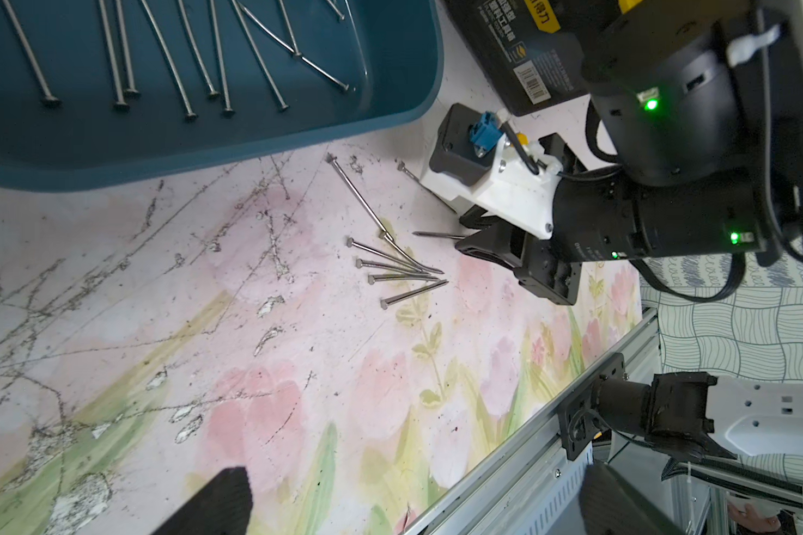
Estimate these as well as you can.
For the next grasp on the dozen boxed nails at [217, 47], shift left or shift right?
Hmm, left.
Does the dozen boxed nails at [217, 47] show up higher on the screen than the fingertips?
Yes.
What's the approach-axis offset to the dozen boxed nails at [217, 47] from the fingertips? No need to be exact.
Roughly 0.17 m ahead of the tips.
